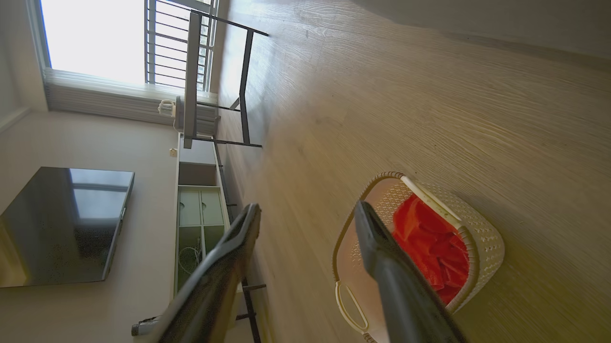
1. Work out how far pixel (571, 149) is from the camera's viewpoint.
0.307 m
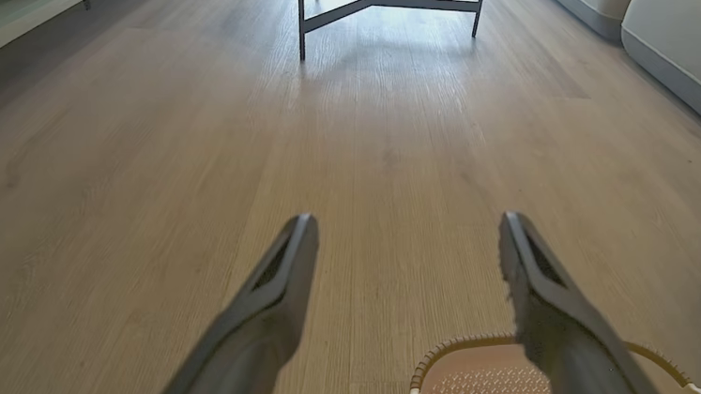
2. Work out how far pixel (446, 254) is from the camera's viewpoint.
0.797 m
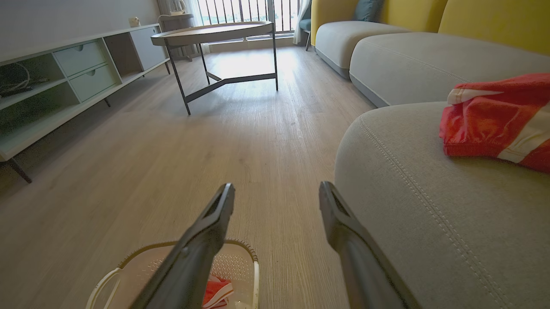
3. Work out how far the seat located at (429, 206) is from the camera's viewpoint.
0.256 m
